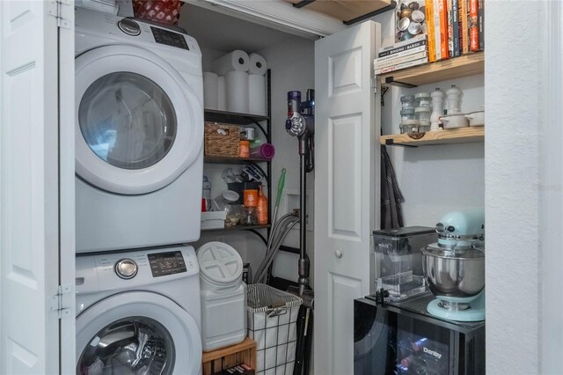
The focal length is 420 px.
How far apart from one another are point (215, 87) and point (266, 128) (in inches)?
19.7

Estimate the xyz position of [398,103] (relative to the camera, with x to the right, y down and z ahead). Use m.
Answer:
(0.62, -0.44, 2.21)

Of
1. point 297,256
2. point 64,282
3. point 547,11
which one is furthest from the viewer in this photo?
point 297,256

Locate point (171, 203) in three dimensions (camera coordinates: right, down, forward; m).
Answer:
(-0.51, 0.07, 1.92)

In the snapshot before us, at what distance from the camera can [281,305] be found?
250 cm

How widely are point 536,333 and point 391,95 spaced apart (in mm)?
1469

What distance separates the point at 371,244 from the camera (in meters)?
2.11

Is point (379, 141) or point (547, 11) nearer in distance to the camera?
point (547, 11)

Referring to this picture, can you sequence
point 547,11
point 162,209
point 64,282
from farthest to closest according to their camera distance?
point 162,209 > point 64,282 > point 547,11

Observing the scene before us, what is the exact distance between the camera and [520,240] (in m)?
1.08

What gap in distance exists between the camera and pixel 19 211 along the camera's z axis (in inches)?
57.1

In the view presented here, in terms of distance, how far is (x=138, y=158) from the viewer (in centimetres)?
187

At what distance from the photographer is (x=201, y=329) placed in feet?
6.82

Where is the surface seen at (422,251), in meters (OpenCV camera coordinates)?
(0.56, 0.25, 1.65)

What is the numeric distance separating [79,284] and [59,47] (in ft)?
2.93

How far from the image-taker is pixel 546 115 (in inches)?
39.8

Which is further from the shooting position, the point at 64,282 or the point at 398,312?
the point at 398,312

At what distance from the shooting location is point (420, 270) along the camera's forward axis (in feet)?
6.22

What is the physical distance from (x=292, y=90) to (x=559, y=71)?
2213 millimetres

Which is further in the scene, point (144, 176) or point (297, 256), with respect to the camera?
point (297, 256)

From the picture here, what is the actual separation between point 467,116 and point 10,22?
1.76 m

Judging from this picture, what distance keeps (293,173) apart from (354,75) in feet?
3.45

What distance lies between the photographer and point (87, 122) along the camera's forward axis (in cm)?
174
